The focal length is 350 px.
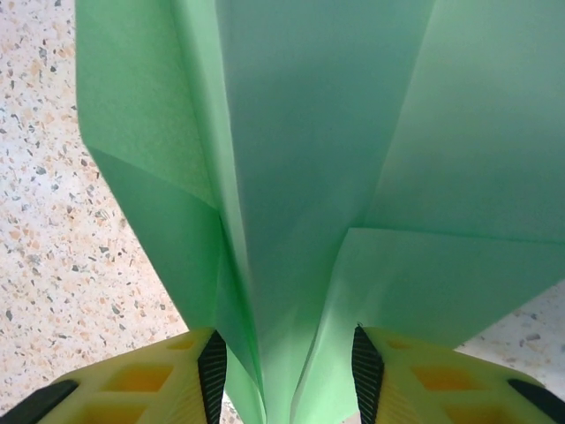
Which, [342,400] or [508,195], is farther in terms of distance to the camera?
[342,400]

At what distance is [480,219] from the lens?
3.67 inches

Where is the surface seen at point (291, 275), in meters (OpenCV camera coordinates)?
(0.002, 0.017, 0.099)

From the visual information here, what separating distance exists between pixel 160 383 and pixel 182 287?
2.5cm

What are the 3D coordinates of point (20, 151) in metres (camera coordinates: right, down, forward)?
(-0.100, -0.024, 0.130)

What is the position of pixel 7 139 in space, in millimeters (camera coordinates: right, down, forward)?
(-105, -29, 130)

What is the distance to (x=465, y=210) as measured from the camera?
3.71 inches

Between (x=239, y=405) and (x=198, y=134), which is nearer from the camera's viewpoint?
(x=198, y=134)

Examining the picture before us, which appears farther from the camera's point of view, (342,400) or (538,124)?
(342,400)

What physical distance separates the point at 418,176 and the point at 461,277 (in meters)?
0.029

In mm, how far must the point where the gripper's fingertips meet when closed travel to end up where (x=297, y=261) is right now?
22

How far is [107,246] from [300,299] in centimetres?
7.8

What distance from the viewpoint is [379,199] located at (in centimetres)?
10.1

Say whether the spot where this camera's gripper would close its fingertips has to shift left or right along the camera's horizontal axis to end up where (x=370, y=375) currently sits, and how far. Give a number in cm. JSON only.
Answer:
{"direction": "right", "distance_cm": 1.8}

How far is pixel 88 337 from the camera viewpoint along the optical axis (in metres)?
0.145

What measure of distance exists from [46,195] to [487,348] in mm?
164

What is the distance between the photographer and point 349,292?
0.105m

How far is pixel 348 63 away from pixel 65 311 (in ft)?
0.481

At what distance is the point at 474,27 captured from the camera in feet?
0.280

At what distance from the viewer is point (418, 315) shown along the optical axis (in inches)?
3.73

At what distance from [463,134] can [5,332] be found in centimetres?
20.2

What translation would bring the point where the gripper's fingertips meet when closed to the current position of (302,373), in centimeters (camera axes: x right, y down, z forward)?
(0.5, 1.8, 2.2)

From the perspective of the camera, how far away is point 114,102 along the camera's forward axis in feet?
0.248

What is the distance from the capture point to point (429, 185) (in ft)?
0.315

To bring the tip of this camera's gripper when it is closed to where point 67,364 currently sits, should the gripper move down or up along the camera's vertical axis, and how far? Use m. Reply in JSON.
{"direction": "down", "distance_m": 0.032}
